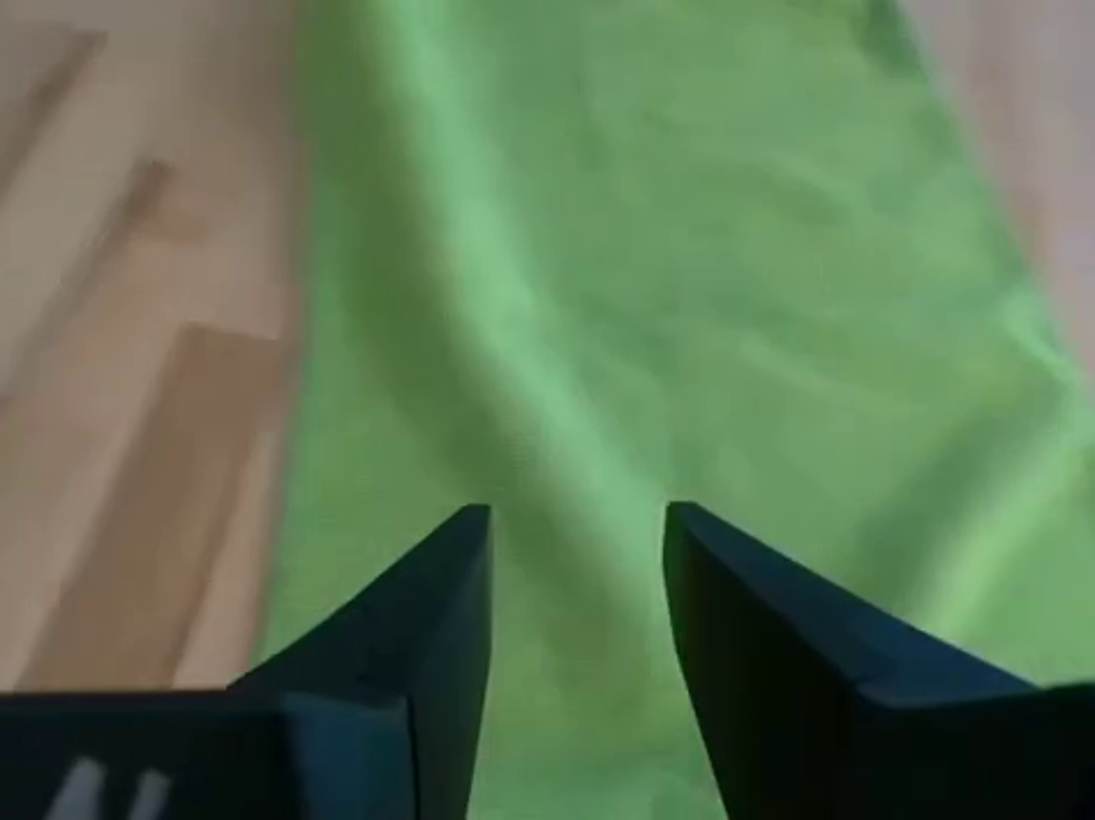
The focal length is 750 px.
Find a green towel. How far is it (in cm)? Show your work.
Position in the image: (675, 296)
Opposite edges: (303, 404), (1093, 404)
Span in pixels = 1093 − 303 = 790 px
Real span ≈ 27.6 cm
Distance from the camera = focal length × real span / span in pixels = 750 × 27.6 / 790 = 26.2 cm
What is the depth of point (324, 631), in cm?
6.7
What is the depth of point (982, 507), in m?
0.246
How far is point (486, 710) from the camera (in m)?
0.217
